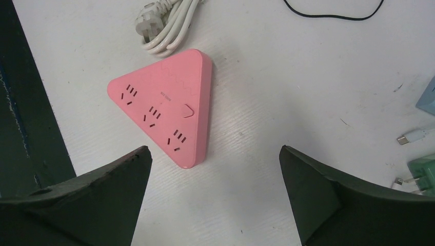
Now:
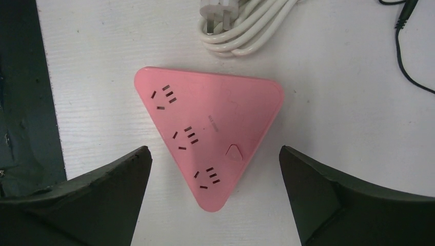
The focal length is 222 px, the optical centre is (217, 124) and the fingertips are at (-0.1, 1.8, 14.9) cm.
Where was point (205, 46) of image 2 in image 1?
[149, 52]
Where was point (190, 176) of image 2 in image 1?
[165, 145]
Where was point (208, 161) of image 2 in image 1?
[172, 126]
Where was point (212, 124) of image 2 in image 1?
[165, 97]
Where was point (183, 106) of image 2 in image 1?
[143, 94]
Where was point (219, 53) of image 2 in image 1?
[161, 54]
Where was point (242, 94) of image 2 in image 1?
[176, 66]
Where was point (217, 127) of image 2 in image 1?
[169, 98]
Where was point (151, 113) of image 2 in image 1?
[124, 110]
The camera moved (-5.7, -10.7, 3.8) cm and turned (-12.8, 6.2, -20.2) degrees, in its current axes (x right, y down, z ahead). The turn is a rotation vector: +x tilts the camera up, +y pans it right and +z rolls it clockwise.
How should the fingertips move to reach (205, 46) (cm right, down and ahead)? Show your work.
Same point in image 1: (149, 52)
Lens distortion: small
With the camera's turn undone = (149, 52) rotated by (12.8, -6.2, 20.2) degrees = (156, -39)
Parallax in y = -39 − 46 = -85 px
Pixels from centre = -39 − 124 = -163 px
Depth = (focal length × move down − pixels from centre × move ahead) ÷ parallax = (222 × (-10.7) − (-163) × 3.8) ÷ (-85) = (-2375.4 − (-619.4)) ÷ (-85) = -1756 ÷ (-85) = 20.7 cm
Right of the camera = (x − centre x) × depth ÷ focal length = (205 − 217) × 20.7 ÷ 222 = -1.1 cm
Down from the camera = (y − centre y) × depth ÷ focal length = (46 − 124) × 20.7 ÷ 222 = -7.3 cm
Offset = (right, down, depth) − fingertips = (-1.1, -7.3, 20.7) − (-0.1, 1.8, 14.9) = (-1.0, -9.1, 5.8) cm
Between the fingers? no
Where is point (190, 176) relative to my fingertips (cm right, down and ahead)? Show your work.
Same point in image 1: (165, 145)
Lens distortion: small
With the camera's turn undone = (165, 145) rotated by (12.8, -6.2, 20.2) degrees = (143, 71)
Parallax in y = 71 − 176 = -105 px
Pixels from centre = 71 − 124 = -53 px
Depth = (focal length × move down − pixels from centre × move ahead) ÷ parallax = (222 × (-10.7) − (-53) × 3.8) ÷ (-105) = (-2375.4 − (-201.4)) ÷ (-105) = -2174 ÷ (-105) = 20.7 cm
Right of the camera = (x − centre x) × depth ÷ focal length = (190 − 217) × 20.7 ÷ 222 = -2.5 cm
Down from the camera = (y − centre y) × depth ÷ focal length = (176 − 124) × 20.7 ÷ 222 = 4.8 cm
Offset = (right, down, depth) − fingertips = (-2.5, 4.8, 20.7) − (-0.1, 1.8, 14.9) = (-2.4, 3.0, 5.8) cm
Between the fingers? no
